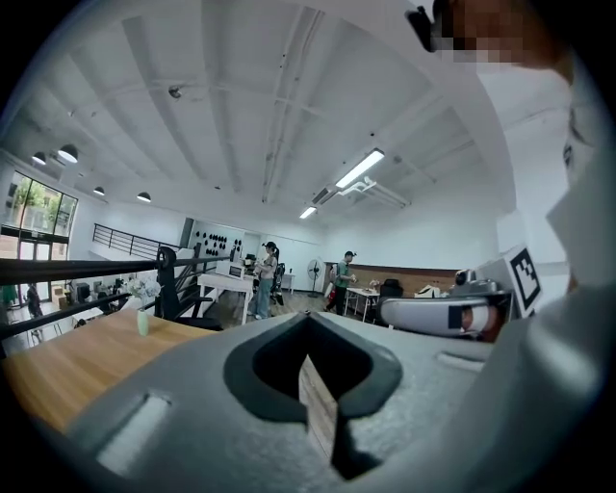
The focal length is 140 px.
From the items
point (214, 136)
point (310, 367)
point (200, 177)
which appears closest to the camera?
point (310, 367)

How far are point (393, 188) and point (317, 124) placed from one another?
2266 millimetres

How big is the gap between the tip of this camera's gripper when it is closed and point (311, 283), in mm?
6511

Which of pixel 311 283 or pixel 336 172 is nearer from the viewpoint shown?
pixel 336 172

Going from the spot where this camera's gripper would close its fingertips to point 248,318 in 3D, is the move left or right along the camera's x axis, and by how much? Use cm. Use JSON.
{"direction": "left", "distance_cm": 118.1}

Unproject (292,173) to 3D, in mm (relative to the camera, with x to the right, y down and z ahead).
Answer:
(-399, -1951, 3827)

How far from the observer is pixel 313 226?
660.6 centimetres

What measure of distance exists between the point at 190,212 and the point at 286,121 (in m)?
5.479

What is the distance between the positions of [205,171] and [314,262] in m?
5.607

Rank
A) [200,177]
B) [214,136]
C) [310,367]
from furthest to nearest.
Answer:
[200,177] > [214,136] > [310,367]

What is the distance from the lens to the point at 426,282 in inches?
93.11

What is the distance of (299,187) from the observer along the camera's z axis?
4.483 meters

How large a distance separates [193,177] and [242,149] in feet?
11.120

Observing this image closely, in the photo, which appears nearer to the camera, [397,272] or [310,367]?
[310,367]

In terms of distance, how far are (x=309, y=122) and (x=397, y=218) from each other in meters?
2.861

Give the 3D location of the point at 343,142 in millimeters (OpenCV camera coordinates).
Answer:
(700, -1928, 2425)

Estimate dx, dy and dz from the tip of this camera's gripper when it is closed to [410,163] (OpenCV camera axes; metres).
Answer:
(1.730, -1.403, 1.846)

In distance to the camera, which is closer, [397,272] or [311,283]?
[397,272]

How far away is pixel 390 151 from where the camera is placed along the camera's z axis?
198.2cm

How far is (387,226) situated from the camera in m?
3.502

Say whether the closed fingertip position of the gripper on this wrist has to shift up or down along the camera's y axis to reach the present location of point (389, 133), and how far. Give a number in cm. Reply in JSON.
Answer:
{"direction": "up", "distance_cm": 185.1}

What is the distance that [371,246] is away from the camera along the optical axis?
3.996 metres

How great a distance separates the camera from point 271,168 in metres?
3.462

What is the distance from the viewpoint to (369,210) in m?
4.236

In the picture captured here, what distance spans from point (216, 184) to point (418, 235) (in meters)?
7.141

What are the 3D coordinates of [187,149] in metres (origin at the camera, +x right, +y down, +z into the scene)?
(-3.550, -2.807, 3.169)

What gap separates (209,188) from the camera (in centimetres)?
534.8
